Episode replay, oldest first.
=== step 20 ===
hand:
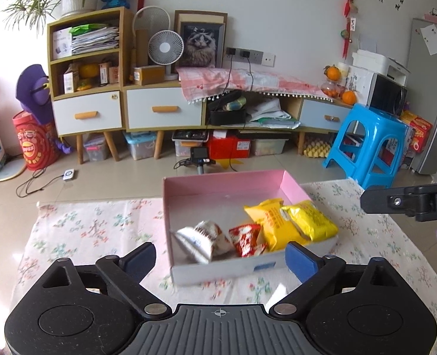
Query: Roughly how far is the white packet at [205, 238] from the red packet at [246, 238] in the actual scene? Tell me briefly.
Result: Roughly 2.4 inches in a straight line.
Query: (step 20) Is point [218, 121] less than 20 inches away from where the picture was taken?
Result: no
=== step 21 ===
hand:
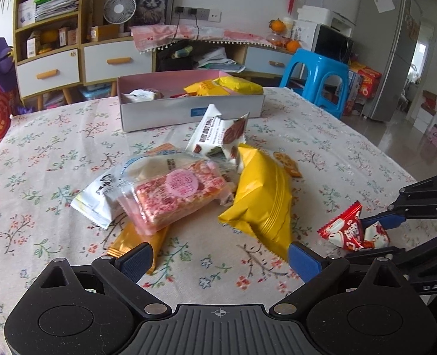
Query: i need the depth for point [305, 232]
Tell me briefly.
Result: The depth is 7.9 inches.
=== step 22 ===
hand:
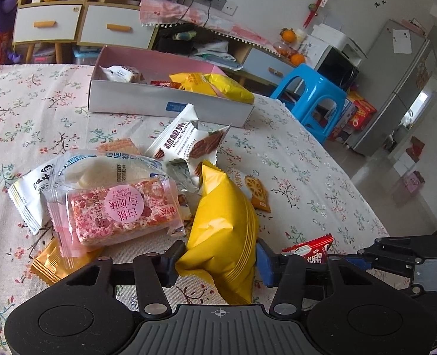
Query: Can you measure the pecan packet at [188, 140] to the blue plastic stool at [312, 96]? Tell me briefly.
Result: About 42.3 inches.
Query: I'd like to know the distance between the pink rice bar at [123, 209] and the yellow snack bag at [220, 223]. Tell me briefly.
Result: I get 2.6 inches.
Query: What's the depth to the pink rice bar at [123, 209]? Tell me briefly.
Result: 5.4 inches or so.
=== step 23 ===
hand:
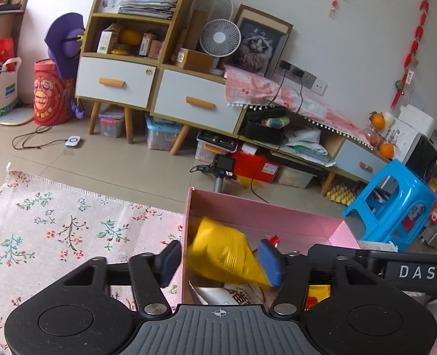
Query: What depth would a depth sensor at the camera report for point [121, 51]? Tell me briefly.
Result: Its depth is about 31.2 inches.
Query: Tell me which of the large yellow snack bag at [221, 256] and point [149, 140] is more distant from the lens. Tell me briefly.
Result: Point [149, 140], by depth.
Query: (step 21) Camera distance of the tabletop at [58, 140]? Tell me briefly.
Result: Close to 11.4 inches.
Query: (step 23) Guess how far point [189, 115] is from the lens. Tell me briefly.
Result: Maybe 36.2 inches.
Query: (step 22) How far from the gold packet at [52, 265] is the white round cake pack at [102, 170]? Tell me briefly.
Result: roughly 3.2 inches
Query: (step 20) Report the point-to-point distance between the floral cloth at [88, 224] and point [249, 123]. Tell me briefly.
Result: I get 37.6 inches.
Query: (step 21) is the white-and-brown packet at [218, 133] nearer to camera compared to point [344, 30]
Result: yes
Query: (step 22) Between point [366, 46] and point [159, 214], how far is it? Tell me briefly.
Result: Straight line: 95.4 inches.
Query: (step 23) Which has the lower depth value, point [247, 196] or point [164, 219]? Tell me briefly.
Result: The nearer one is point [164, 219].
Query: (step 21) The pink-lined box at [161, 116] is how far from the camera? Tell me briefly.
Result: That's 12.8 inches.
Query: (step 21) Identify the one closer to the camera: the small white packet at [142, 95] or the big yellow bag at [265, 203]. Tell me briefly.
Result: It's the big yellow bag.
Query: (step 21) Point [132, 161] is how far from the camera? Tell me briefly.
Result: Approximately 7.6 inches.
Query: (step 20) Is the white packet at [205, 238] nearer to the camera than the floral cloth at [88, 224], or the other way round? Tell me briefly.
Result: Pretty sure it's the white packet.
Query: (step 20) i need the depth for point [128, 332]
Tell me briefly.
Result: Estimated at 1.8 inches.
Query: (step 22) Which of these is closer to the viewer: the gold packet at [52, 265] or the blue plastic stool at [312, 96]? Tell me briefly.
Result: The closer one is the gold packet.
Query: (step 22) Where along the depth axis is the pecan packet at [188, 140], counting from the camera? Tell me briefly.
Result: That's 8.1 inches.
